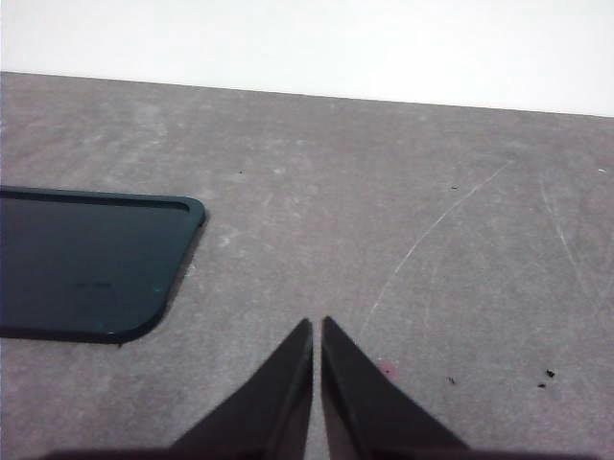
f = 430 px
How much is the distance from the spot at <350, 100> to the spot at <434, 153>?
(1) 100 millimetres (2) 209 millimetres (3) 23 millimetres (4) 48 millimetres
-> (2)
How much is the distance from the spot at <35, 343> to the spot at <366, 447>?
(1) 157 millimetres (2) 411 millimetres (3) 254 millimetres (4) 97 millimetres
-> (3)
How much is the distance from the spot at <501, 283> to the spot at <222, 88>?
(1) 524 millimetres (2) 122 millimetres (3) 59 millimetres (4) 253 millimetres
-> (1)
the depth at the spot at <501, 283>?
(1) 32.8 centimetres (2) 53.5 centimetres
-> (1)
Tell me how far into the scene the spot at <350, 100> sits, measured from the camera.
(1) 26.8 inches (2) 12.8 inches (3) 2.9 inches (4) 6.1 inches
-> (1)
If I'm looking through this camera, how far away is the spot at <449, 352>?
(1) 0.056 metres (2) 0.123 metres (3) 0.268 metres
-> (3)
